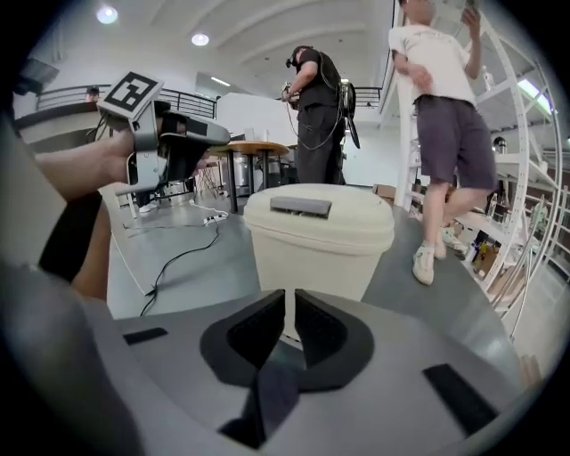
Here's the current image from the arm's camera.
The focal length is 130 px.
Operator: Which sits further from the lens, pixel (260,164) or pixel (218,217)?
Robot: Pixel (260,164)
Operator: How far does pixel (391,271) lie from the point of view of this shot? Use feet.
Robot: About 1.8 ft
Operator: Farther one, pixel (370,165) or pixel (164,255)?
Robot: Pixel (370,165)
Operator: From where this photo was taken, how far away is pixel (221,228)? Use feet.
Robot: About 3.6 ft
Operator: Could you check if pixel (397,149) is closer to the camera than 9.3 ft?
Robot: No
